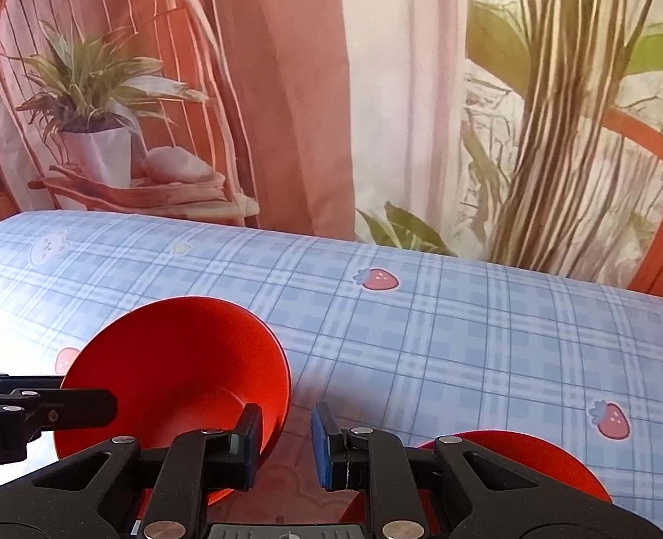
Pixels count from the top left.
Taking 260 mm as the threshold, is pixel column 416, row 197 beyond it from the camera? yes
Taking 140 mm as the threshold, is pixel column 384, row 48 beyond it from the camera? yes
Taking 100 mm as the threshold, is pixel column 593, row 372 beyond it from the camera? yes
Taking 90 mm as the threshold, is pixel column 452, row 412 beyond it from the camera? yes
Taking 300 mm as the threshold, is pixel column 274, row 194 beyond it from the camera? yes
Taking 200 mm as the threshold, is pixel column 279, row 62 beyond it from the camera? yes
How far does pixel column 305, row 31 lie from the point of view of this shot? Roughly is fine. 297 mm
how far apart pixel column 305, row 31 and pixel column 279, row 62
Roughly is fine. 39 mm
